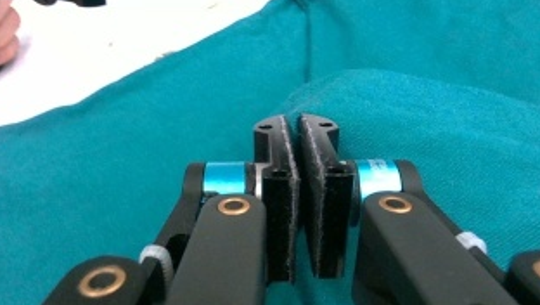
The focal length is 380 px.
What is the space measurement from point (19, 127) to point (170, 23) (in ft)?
0.41

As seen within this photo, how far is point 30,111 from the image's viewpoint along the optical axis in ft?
0.80

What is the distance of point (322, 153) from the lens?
0.319ft

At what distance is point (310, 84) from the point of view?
0.20 m

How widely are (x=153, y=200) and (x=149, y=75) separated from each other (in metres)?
0.10

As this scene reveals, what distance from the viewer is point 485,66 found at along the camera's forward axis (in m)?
0.20

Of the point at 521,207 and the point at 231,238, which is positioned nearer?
the point at 231,238

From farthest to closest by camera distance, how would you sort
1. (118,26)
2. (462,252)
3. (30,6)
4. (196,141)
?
1. (30,6)
2. (118,26)
3. (196,141)
4. (462,252)

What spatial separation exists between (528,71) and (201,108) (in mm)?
170

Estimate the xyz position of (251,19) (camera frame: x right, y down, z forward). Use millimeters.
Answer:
(-12, -90, 260)

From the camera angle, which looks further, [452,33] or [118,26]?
[118,26]

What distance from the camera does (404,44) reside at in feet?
0.70

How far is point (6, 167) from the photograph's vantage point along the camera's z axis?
0.21 m

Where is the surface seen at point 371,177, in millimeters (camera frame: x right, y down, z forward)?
(25, 6, 92)

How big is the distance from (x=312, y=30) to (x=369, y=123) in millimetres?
104

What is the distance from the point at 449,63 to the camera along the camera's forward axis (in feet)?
0.66

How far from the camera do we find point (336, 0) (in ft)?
0.80
